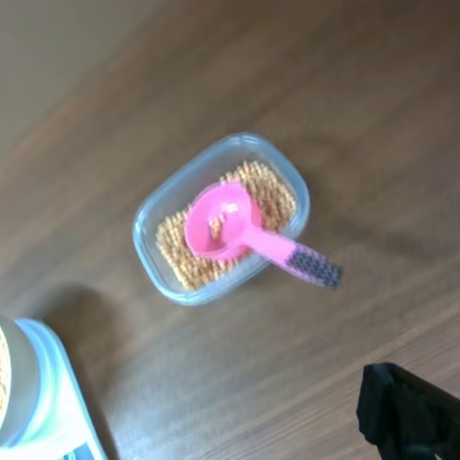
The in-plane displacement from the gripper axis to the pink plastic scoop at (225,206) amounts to 0.051 meters to the right and 0.079 meters down.
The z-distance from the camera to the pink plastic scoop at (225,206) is 0.411 meters.
